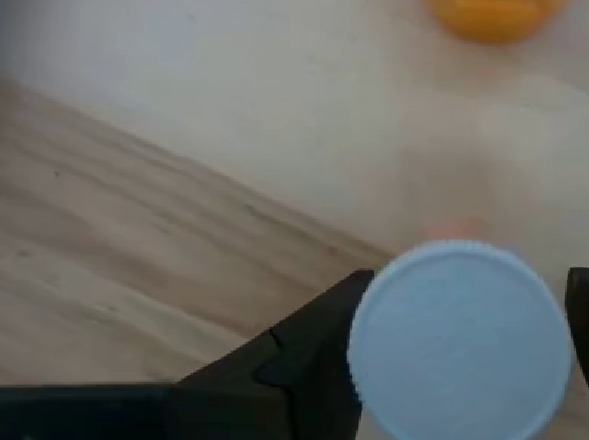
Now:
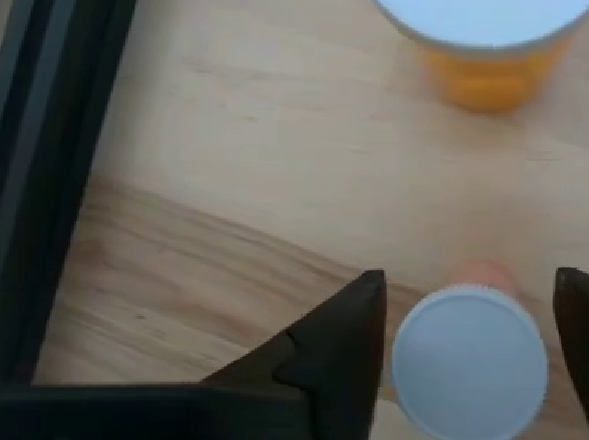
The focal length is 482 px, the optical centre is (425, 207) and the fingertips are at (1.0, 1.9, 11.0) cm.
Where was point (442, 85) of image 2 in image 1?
[438, 1]
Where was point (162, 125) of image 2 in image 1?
[72, 14]
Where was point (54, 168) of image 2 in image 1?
out of view
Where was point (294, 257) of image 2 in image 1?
[229, 193]
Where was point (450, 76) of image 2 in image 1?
out of view
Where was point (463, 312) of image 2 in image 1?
[456, 274]
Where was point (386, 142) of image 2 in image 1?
[361, 67]
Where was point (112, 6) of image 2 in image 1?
out of view
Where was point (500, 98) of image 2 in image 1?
[505, 27]
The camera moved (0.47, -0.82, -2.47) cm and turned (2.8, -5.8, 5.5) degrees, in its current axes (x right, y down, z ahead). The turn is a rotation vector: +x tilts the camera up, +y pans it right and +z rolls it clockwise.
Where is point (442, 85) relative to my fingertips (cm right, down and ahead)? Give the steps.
Match in image 1: (438, 1)
Lens distortion: small
With the camera's turn undone = (438, 1) rotated by (-2.8, 5.8, -5.5) degrees = (468, 25)
Shift in y = 25 - 85 = -60 px
Pixels from centre = 25 - 207 = -182 px
Depth = (focal length · move down - pixels from centre · move ahead) / shift = (482 · (-0.82) - (-182) · (-2.47)) / (-60) = (-395.24 - 449.54) / (-60) = -844.78 / (-60) = 14.1 cm
Right of the camera = (x - centre x) · depth / focal length = (442 - 425) · 14.1 / 482 = 0.5 cm
Down from the camera = (y - centre y) · depth / focal length = (85 - 207) · 14.1 / 482 = -3.6 cm
Offset = (right, down, depth) - fingertips = (0.5, -3.6, 14.1) - (1.0, 1.9, 11.0) = (-0.5, -5.5, 3.1) cm
Is that point where the fingertips would close? no
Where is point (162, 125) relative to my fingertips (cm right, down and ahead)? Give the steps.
Match in image 1: (72, 14)
Lens distortion: small
With the camera's turn undone = (72, 14) rotated by (-2.8, 5.8, -5.5) degrees = (133, 82)
Shift in y = 82 - 125 = -43 px
Pixels from centre = 82 - 207 = -125 px
Depth = (focal length · move down - pixels from centre · move ahead) / shift = (482 · (-0.82) - (-125) · (-2.47)) / (-43) = (-395.24 - 308.75) / (-43) = -703.99 / (-43) = 16.4 cm
Right of the camera = (x - centre x) · depth / focal length = (162 - 425) · 16.4 / 482 = -8.9 cm
Down from the camera = (y - centre y) · depth / focal length = (125 - 207) · 16.4 / 482 = -2.8 cm
Offset = (right, down, depth) - fingertips = (-8.9, -2.8, 16.4) - (1.0, 1.9, 11.0) = (-9.9, -4.7, 5.4) cm
Is that point where the fingertips would close? no
